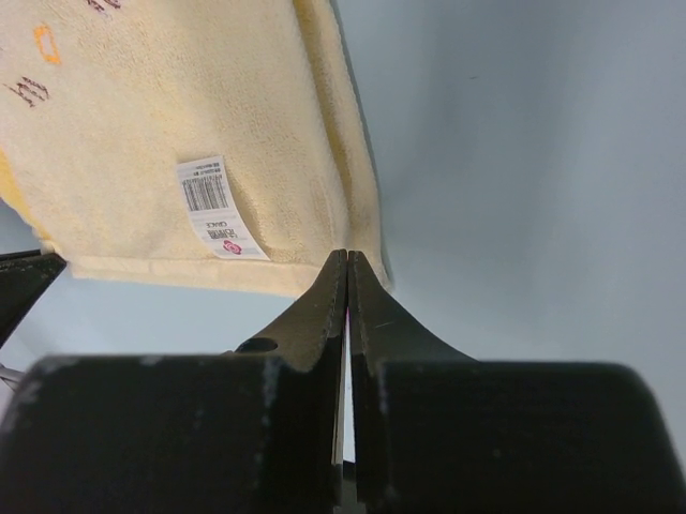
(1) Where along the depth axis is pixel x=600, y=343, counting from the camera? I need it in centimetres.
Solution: Around 13.4 centimetres
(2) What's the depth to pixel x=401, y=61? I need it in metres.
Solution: Around 0.116 metres
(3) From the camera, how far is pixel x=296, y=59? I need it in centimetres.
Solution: Around 12.4 centimetres
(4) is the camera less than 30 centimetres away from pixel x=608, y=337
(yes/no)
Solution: Yes
